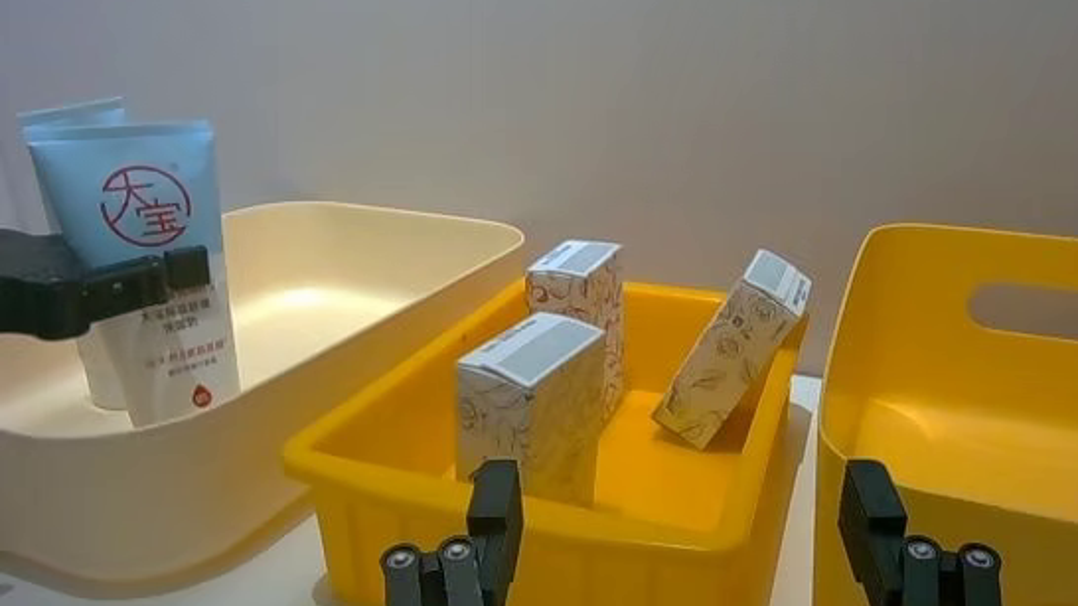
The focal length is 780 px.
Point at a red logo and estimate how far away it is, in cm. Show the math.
Location: (147, 206)
Opposite edges: (145, 166), (145, 245)
Span in the image = 245 - 166 = 79 px
True span ≈ 3.6 cm
Depth = focal length × true span / span in the image = 780 × 3.6 / 79 = 35.5 cm
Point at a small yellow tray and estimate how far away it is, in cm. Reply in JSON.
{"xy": [668, 561], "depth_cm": 24.6}
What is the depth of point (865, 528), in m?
0.158
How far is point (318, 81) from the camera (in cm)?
59.6
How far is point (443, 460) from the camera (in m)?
0.399
